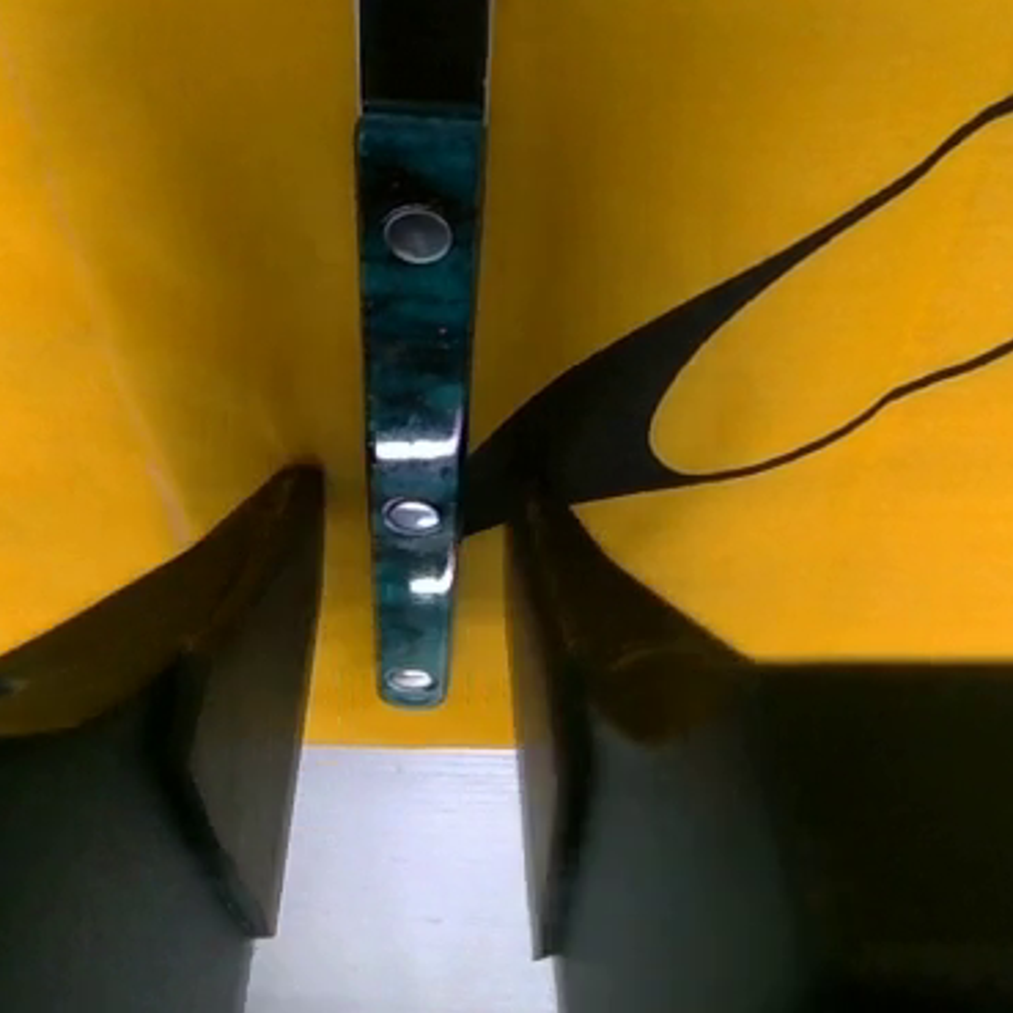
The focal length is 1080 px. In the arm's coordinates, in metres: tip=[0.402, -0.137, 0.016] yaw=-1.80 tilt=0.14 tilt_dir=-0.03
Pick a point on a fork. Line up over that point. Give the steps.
Fork: at (418, 448)
Going straight down, the gripper lands at: (410, 496)
Gap right in the image ≈ 0.002 m
Gap up in the image ≈ 0.021 m
Image right, in the arm's axes = (cos(yaw), sin(yaw)) = (cos(-1.80), sin(-1.80)) = (-0.227, -0.974)
Image up, in the arm's axes = (-sin(yaw), cos(yaw)) = (0.974, -0.227)
Move = gap right × image right + gap up × image up = 0.002 × (-0.227, -0.974) + 0.021 × (0.974, -0.227) = (0.020, -0.007) m
Target = tip + move = (0.402, -0.137) + (0.020, -0.007) = (0.422, -0.144) m
Length of the move = √(0.020² + (-0.007)²) = 0.021 m
Lined up before moving (within 0.02 m)? 0.021 ≥ 0.02, so no
